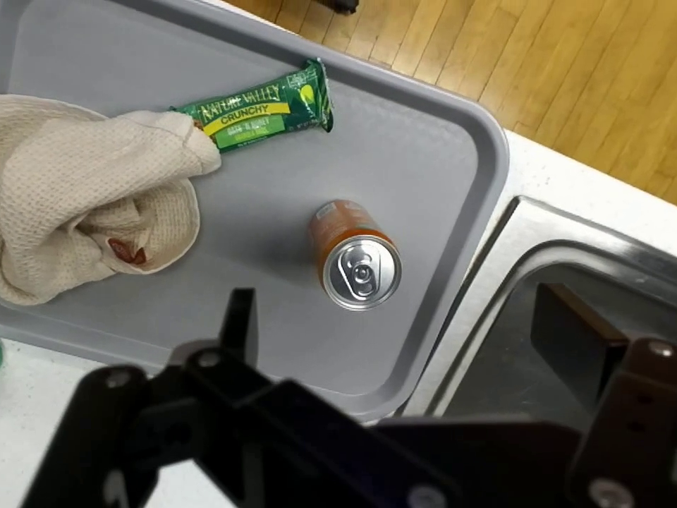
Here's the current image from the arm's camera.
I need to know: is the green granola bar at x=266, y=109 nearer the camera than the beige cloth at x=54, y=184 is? No
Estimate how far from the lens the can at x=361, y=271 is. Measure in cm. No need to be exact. 34 centimetres
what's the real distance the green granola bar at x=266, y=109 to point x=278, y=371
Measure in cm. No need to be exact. 24 centimetres
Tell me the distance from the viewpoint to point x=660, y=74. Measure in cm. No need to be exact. 133 centimetres
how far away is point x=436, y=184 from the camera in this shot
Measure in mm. 441 millimetres
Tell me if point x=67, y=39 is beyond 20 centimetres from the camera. Yes
